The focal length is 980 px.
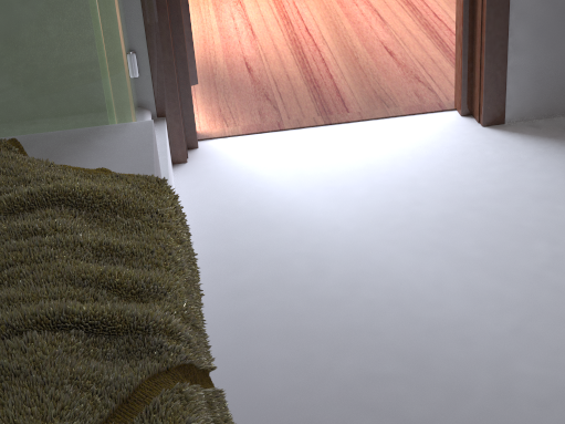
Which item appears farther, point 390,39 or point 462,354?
point 390,39

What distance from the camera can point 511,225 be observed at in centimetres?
206

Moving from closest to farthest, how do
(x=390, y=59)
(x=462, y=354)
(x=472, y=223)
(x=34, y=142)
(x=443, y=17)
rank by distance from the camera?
(x=34, y=142)
(x=462, y=354)
(x=472, y=223)
(x=390, y=59)
(x=443, y=17)

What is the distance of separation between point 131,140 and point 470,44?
1242mm

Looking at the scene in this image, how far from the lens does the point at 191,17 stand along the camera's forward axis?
3.42 meters

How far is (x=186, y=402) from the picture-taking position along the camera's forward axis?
0.92m

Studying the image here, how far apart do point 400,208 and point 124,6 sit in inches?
30.5

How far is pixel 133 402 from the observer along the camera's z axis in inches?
35.6

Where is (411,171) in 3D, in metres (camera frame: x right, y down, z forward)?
(0.30, -0.10, 2.30)

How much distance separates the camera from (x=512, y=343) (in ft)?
5.62

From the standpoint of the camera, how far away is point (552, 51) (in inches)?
94.9

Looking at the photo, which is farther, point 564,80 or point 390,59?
point 390,59

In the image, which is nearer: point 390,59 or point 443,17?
point 390,59

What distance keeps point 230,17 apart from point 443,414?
6.96ft

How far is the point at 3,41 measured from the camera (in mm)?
1463

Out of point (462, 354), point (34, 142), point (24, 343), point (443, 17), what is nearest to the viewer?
point (24, 343)

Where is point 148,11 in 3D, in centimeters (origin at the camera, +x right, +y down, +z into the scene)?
(-31, -46, 223)

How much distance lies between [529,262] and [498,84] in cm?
65

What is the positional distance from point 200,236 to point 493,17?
0.89m

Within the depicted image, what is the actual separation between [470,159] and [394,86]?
487mm

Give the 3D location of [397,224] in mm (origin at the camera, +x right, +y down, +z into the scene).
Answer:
(245, 26, 2095)

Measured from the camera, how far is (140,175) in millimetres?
1310

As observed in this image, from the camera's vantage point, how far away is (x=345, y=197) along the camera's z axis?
2.21m
